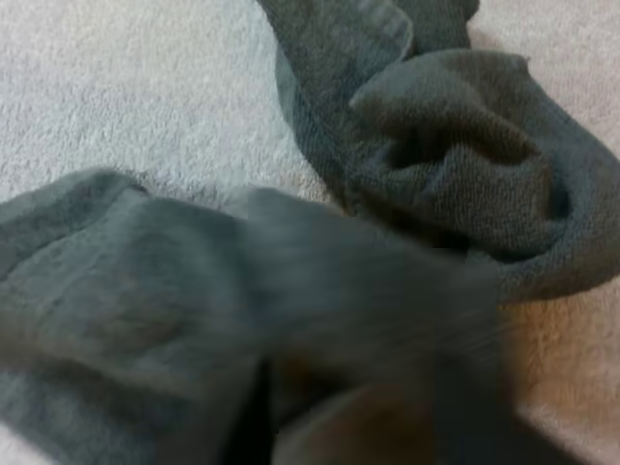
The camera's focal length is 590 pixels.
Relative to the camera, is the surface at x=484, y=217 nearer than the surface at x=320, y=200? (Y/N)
Y
